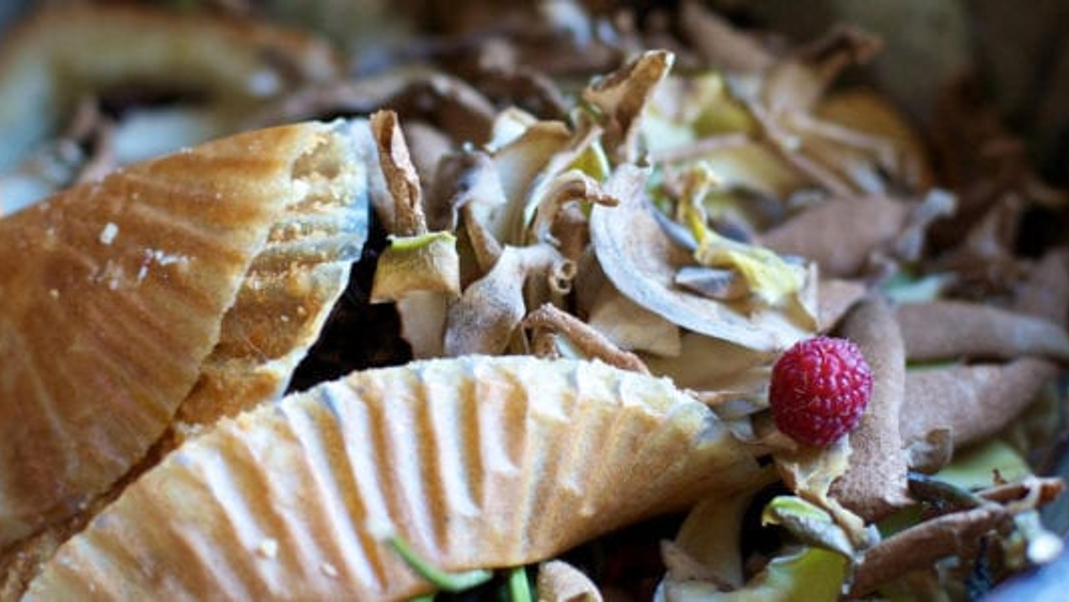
How wide must the gripper open to fit around the red raspberry? (in millimeters)
Answer: 18 millimetres.
